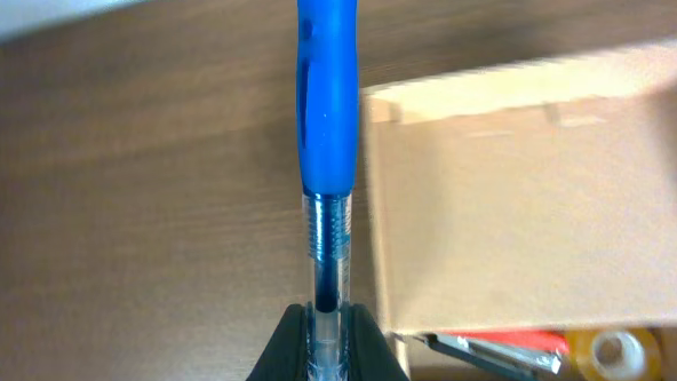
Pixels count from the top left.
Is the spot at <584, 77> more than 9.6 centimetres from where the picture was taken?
yes
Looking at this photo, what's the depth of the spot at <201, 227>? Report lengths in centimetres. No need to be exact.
34 centimetres
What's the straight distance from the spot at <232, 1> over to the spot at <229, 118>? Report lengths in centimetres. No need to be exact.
11 centimetres
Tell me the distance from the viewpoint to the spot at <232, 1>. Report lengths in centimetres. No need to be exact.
34 centimetres
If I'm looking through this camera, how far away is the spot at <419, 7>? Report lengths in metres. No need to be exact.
0.31 metres
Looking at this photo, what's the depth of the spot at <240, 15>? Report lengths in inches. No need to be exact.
13 inches
